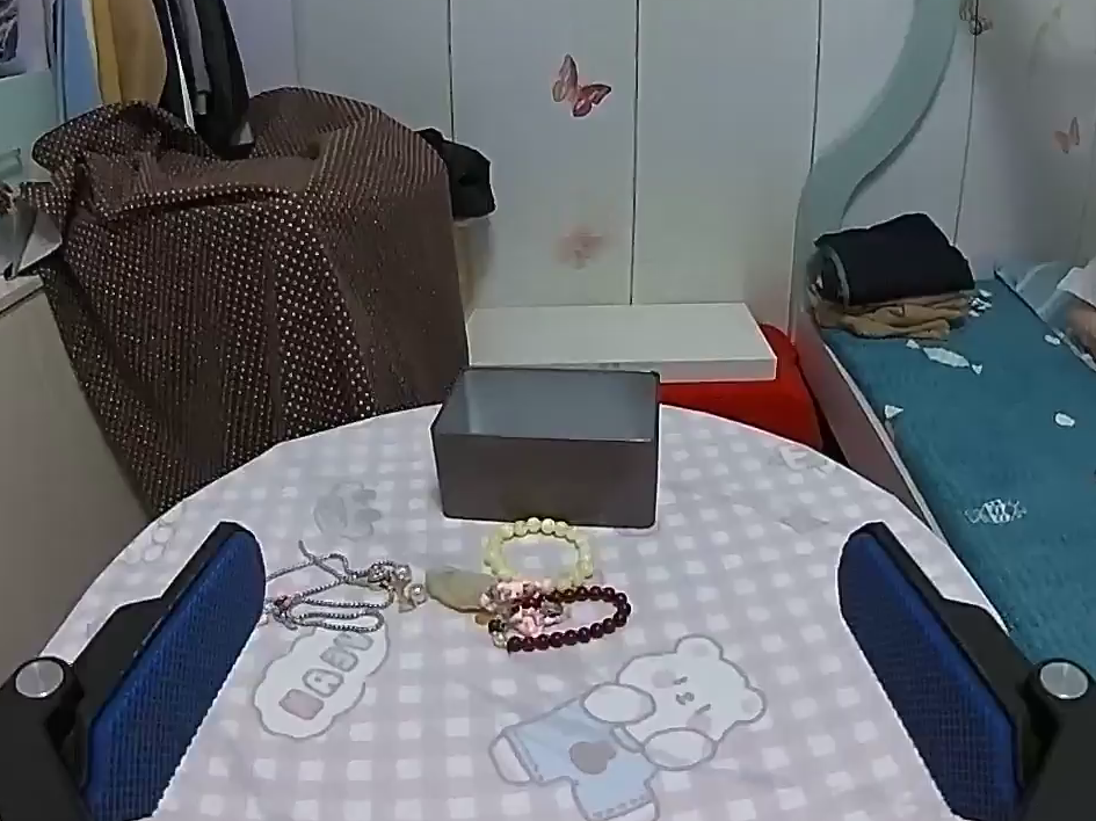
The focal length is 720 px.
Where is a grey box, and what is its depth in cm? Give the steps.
Location: (566, 445)
Edge pixels: (432, 442), (658, 450)
Apparent size = √((658 - 432)² + (450 - 442)²) = 226 px
True size ≈ 14.3 cm
Distance from the camera = focal length × true size / apparent size = 720 × 14.3 / 226 = 45.6 cm
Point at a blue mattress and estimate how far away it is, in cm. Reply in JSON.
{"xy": [1057, 503], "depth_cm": 81.4}
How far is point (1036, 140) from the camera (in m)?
1.41
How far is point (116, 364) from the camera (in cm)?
94.2
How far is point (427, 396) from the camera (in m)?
1.15
